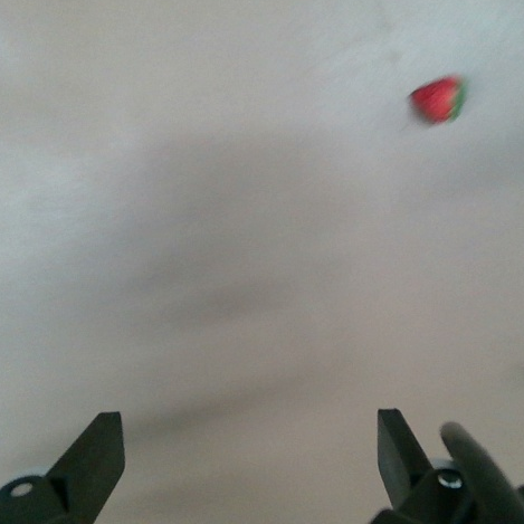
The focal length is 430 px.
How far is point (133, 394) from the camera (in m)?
0.425
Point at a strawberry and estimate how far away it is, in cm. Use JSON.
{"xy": [437, 99], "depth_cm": 30.8}
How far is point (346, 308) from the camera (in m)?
0.387
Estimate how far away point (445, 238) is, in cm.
36.3
